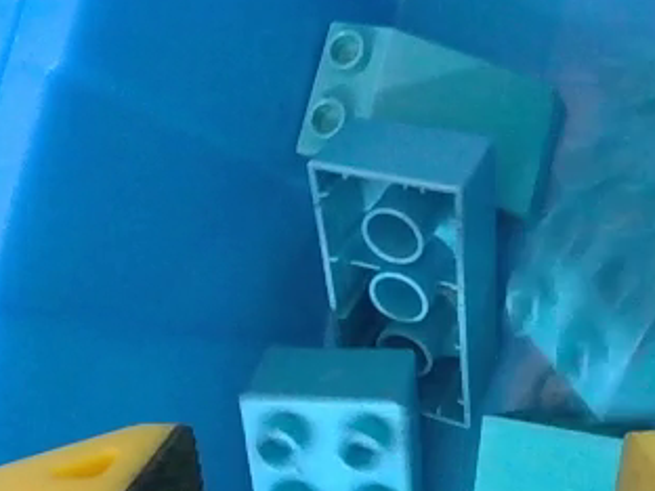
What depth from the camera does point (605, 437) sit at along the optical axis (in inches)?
6.12

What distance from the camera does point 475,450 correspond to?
18.2 cm

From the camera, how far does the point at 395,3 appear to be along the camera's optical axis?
212 mm

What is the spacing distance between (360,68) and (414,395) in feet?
0.236

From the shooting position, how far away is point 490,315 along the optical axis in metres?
0.176

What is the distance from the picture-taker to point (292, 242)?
19.3 centimetres

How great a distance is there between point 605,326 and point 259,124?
80 millimetres

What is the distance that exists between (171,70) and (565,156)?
95mm

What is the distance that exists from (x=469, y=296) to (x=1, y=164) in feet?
0.289

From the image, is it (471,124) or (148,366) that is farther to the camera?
(471,124)

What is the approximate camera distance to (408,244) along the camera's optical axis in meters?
0.162

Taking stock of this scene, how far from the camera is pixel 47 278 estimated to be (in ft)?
0.424

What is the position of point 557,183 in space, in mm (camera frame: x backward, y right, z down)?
(-187, 53, -14)

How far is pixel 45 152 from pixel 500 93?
0.344ft

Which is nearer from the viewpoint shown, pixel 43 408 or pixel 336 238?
pixel 43 408

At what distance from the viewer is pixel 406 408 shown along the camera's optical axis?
0.157 metres

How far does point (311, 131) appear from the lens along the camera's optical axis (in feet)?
0.603

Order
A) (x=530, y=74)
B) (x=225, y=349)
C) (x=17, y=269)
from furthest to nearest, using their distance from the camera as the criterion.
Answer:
1. (x=530, y=74)
2. (x=225, y=349)
3. (x=17, y=269)

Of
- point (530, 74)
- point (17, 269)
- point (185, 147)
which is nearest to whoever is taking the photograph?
point (17, 269)

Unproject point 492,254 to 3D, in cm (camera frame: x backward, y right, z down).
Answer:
(-17.1, 3.5, 0.2)

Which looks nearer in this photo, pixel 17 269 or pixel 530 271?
pixel 17 269

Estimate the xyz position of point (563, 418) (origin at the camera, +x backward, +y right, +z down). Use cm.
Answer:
(-16.5, 4.7, 3.4)

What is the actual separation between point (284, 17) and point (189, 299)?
61mm
